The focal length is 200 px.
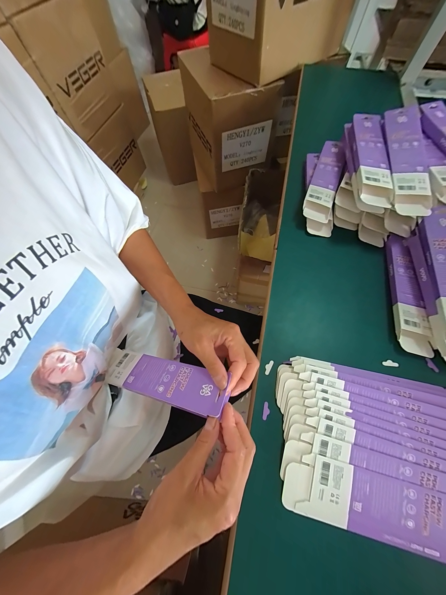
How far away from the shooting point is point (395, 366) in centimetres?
29.4

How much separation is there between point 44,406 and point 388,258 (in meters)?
0.512

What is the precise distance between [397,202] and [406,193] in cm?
1.5

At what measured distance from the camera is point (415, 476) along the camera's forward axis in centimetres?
23.2

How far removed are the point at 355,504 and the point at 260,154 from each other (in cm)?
108.2

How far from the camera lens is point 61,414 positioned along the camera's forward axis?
7.68 inches

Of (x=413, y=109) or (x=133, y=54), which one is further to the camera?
(x=133, y=54)

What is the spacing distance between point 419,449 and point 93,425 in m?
0.399

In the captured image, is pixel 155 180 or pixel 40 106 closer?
pixel 40 106

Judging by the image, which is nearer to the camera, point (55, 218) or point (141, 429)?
point (55, 218)

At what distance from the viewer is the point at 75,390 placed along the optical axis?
211 millimetres

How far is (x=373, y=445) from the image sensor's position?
0.242 m

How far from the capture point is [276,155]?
43.33 inches

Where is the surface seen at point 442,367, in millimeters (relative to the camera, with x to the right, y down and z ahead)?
(319, 101, 290)

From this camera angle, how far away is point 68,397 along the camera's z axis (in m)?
0.202

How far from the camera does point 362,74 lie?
664 millimetres

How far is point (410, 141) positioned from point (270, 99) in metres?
0.621

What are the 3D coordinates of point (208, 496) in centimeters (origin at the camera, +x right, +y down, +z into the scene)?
(-1.2, 17.5, 17.5)

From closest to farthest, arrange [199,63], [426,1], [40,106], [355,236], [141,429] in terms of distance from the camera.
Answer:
1. [40,106]
2. [141,429]
3. [355,236]
4. [426,1]
5. [199,63]

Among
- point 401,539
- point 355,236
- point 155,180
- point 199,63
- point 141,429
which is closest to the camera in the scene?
point 401,539

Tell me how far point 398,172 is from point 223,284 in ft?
2.979

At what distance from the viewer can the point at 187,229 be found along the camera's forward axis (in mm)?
1358

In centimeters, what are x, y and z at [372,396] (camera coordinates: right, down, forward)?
(19.7, 13.0, 26.3)
